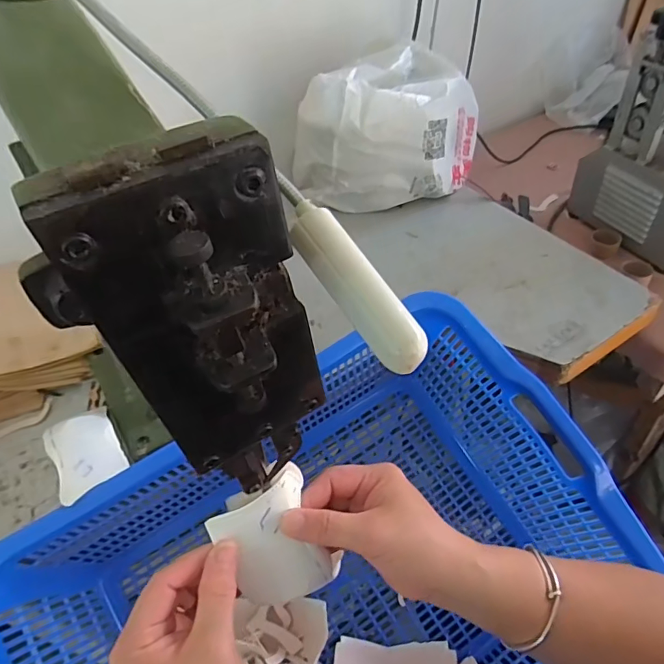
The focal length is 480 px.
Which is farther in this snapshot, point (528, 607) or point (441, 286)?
point (441, 286)

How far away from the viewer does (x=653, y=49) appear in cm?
57.2

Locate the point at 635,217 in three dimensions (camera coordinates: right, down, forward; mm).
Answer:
(442, -165, 667)

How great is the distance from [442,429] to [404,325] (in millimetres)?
441

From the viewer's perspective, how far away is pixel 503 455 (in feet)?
1.802

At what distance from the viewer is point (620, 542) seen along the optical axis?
0.425 m

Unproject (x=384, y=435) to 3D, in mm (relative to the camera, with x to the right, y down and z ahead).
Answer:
(71, 134, 608)

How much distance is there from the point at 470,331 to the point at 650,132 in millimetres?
394

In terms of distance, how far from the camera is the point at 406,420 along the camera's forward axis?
61.3 centimetres

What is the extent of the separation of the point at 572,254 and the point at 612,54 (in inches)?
27.62

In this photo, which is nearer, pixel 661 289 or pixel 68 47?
pixel 68 47

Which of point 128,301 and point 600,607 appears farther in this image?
point 600,607

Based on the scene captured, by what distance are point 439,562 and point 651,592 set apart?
155 mm

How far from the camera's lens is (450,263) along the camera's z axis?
64.3 cm

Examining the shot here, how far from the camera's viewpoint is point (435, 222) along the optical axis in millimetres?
734

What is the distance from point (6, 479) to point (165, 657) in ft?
1.112

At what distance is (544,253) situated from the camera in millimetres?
627

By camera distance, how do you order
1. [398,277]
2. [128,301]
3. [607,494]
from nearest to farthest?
[128,301] → [607,494] → [398,277]

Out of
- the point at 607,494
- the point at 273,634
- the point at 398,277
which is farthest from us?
the point at 398,277

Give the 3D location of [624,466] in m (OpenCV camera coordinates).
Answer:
(0.529, 0.243, 0.805)

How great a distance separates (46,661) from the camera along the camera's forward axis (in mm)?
438

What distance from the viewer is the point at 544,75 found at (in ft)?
3.354

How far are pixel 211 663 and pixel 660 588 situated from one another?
28.9 centimetres
